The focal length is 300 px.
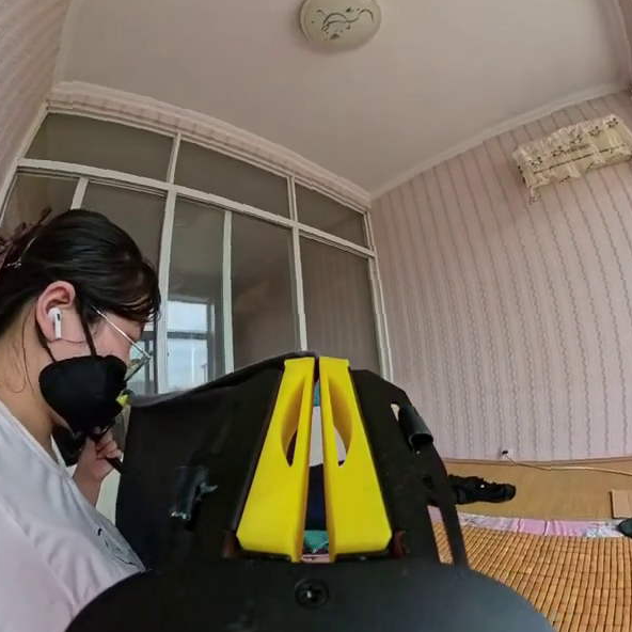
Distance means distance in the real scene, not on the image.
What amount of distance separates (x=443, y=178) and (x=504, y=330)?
1.357 m

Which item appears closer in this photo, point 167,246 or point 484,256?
point 167,246

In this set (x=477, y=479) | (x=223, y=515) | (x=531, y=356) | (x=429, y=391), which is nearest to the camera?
(x=223, y=515)

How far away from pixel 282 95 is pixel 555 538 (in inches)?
103.93

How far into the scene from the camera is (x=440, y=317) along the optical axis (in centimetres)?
223.8

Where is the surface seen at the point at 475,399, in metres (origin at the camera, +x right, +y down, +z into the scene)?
(1.178, 0.581, 1.954)

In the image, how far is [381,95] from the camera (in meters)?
1.711

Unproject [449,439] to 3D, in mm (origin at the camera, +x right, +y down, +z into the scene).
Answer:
(1043, 918, 2034)

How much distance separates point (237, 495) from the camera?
0.060 metres

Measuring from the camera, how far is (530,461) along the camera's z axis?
1500mm

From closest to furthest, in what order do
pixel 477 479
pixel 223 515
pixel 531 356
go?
pixel 223 515
pixel 477 479
pixel 531 356

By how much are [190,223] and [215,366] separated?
0.858m

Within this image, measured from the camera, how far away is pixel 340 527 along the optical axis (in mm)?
54

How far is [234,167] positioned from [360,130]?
0.959 metres

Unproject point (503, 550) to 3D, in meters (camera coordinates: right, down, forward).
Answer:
(0.681, 0.798, 0.718)

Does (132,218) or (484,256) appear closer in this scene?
(132,218)

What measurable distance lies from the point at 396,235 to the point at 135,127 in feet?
7.183

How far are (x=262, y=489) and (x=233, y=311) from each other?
178.3cm

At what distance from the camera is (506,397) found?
70.32 inches

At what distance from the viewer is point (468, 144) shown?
2.128 meters

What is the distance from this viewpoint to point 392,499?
60mm

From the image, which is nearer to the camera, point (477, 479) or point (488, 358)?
point (477, 479)

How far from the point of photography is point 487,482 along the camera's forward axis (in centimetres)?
129.9
